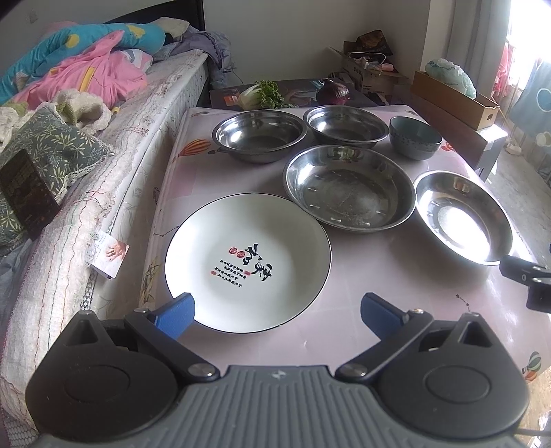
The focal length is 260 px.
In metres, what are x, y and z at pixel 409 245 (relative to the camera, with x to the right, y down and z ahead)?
(0.178, 0.014, 0.312)

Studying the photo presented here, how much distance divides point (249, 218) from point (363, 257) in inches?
5.96

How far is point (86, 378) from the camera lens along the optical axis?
0.149ft

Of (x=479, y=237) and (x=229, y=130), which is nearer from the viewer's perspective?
(x=479, y=237)

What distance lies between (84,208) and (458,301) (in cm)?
50.4

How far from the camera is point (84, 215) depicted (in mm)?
271

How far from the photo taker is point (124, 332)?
0.262ft

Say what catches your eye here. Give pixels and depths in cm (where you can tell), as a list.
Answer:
- low table (396, 276): 28.6 cm
- red cabbage (332, 92): 64.1 cm
- bed (116, 144): 41.1 cm
- leaf-patterned cushion (55, 152)
- white plate (248, 262): 29.2 cm

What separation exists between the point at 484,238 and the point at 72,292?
0.583 m

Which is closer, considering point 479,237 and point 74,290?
point 74,290

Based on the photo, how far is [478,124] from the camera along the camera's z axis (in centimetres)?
72.4

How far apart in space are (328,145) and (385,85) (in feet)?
4.763

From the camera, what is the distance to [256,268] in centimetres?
28.6

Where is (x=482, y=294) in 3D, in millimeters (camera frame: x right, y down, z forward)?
(278, 80, 258)

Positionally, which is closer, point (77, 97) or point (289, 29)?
point (77, 97)

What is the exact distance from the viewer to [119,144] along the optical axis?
0.411 metres

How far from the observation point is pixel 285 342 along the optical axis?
0.243 metres

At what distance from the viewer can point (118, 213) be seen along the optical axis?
39.4 cm
